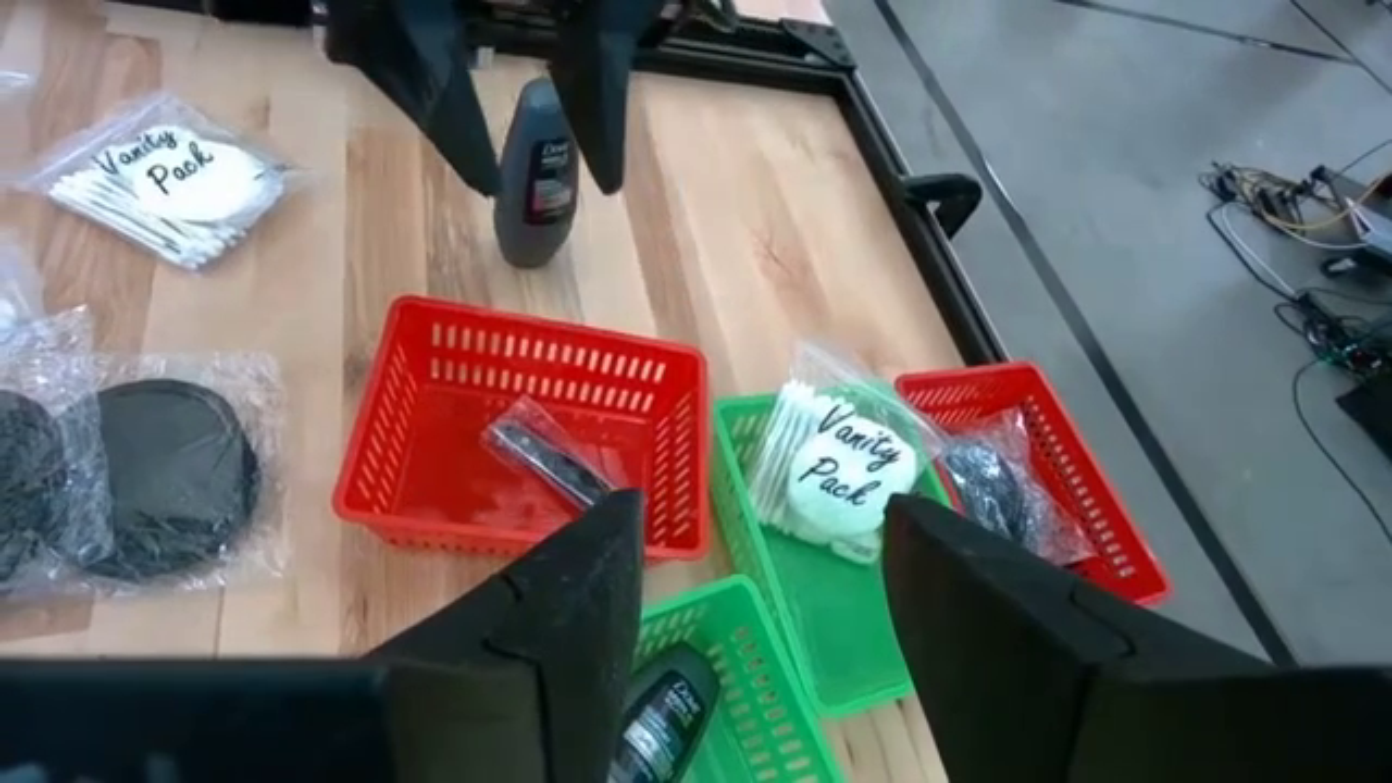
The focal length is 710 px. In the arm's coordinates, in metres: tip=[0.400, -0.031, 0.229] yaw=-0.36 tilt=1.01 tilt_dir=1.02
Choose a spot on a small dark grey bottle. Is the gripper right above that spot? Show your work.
Small dark grey bottle: at (536, 205)
Going straight down, the gripper lands at: (556, 757)
Offset right in the picture ≈ -0.050 m
Offset up in the picture ≈ 0.261 m
Picture right, in the arm's axes = (cos(yaw), sin(yaw)) = (cos(-0.36), sin(-0.36)) = (0.936, -0.352)
Picture up, in the arm's axes = (-sin(yaw), cos(yaw)) = (0.352, 0.936)
Move = offset right × picture right + offset up × picture up = -0.050 × (0.936, -0.352) + 0.261 × (0.352, 0.936) = (0.045, 0.262) m
Goal = tip + move = (0.400, -0.031) + (0.045, 0.262) = (0.445, 0.231) m
Distance to move = √(0.045² + 0.262²) = 0.266 m
Lined up (within 0.02 m)? 0.266 ≥ 0.02, so no
